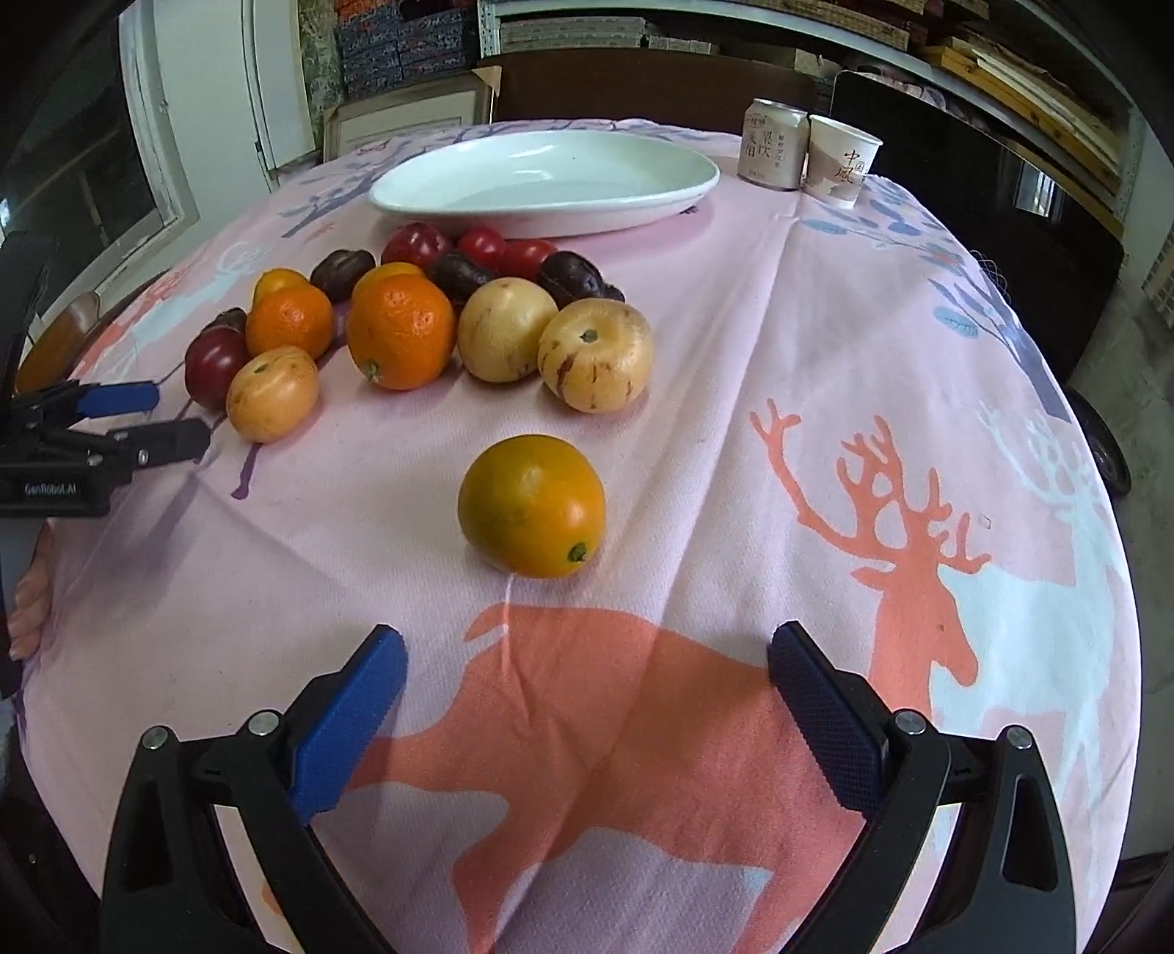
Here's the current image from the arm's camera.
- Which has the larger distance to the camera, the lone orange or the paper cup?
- the paper cup
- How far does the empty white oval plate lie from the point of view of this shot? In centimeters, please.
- about 29.4 cm
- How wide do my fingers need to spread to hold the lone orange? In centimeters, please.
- about 3.8 cm
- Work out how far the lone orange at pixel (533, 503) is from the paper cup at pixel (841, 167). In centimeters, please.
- about 42.3 cm
